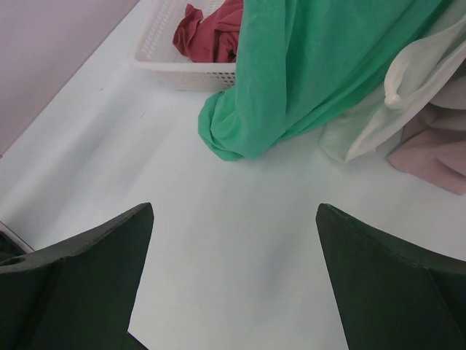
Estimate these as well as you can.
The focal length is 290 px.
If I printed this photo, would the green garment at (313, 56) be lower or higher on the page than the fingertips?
higher
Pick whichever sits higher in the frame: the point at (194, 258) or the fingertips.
the fingertips
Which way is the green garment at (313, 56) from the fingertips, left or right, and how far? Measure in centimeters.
7.0 cm right
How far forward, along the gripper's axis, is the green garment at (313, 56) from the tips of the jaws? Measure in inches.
6.4 in
